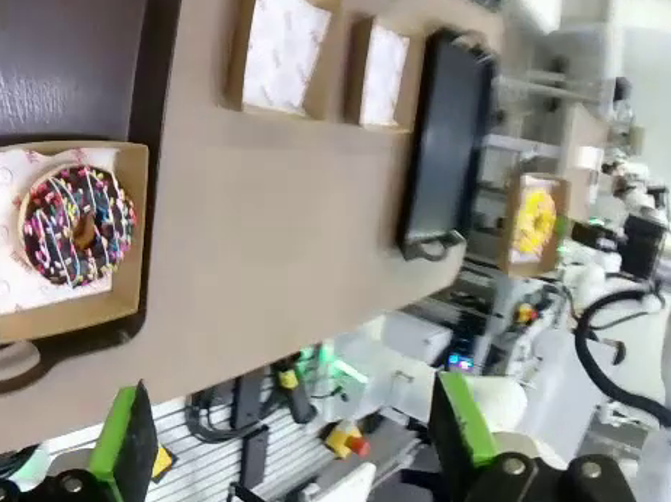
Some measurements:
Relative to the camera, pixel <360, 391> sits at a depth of 108.3 cm.
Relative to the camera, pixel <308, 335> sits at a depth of 72.3 cm.
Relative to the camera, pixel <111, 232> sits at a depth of 37.3 cm.
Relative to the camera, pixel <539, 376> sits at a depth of 263.7 cm.
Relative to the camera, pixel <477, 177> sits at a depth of 103.2 cm.
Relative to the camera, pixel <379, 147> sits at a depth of 73.5 cm.
